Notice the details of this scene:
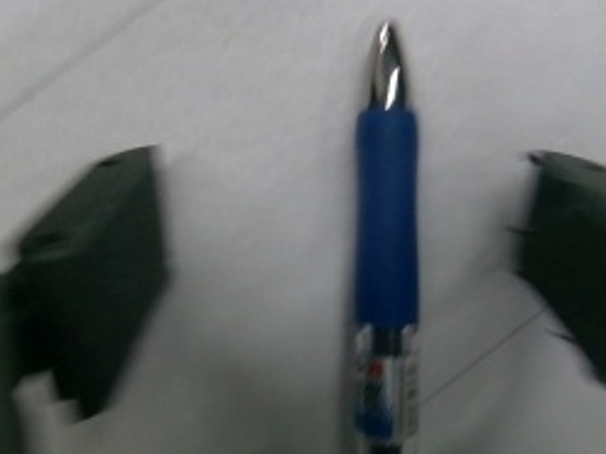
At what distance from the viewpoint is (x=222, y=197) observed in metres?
0.10

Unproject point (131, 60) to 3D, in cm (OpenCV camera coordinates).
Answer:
(-3.3, -3.2, 10.2)

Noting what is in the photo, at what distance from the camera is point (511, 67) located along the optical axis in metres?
0.10

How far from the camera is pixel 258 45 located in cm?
10.2

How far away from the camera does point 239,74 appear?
0.10 metres

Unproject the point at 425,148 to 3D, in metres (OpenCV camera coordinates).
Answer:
(0.024, -0.015, 0.102)

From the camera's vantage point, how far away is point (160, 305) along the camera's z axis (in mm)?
101

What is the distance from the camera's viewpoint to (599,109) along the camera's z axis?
0.10 metres

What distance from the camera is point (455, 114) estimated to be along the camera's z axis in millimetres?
103

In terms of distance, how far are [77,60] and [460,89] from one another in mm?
73

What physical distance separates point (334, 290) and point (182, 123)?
0.04 metres

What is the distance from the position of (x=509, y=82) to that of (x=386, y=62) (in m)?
0.02

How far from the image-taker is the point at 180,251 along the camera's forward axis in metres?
0.10

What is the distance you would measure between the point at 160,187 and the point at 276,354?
3.8 centimetres

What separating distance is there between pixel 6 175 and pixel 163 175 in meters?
0.03

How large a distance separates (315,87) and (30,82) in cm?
5.4

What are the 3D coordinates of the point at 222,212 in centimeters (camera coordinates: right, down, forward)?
(-1.5, -0.3, 10.2)

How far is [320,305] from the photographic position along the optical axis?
102 millimetres
